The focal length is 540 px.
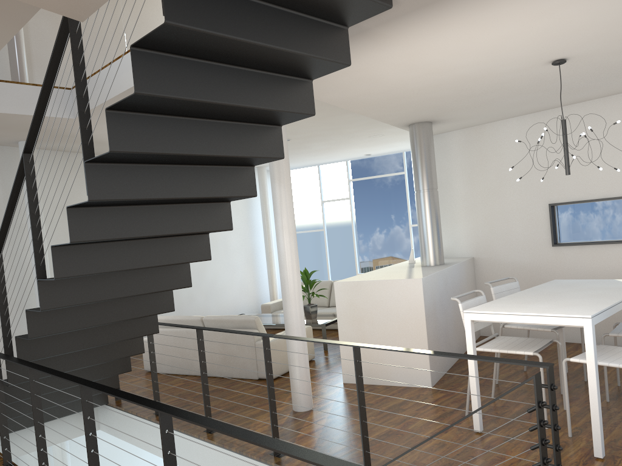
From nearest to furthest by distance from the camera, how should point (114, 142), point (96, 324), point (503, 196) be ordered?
point (114, 142), point (96, 324), point (503, 196)

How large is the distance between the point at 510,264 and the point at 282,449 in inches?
178

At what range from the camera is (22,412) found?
3.84m

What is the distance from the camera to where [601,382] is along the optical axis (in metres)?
3.86

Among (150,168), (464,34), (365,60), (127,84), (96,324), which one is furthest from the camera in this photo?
(127,84)

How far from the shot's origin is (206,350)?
5.07 m

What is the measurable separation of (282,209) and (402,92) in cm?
119

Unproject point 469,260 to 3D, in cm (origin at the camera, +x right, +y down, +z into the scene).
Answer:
(162, 14, 550)

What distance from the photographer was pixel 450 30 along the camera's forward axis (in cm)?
266

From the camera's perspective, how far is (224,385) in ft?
15.5

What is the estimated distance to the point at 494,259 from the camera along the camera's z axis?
5542 millimetres

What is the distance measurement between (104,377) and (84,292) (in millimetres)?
1301

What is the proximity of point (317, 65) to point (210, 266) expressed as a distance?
5847 mm

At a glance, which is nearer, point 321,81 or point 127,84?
point 321,81

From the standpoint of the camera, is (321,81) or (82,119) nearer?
(82,119)

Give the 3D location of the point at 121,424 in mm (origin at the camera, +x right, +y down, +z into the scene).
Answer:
(-1546, 1446, 4387)

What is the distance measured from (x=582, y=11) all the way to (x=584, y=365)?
250cm

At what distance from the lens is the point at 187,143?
234 cm

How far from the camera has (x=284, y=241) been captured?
3.81m

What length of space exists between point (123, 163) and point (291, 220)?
161 cm

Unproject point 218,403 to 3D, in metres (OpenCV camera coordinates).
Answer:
(-0.73, 1.23, 4.24)

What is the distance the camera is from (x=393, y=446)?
310cm
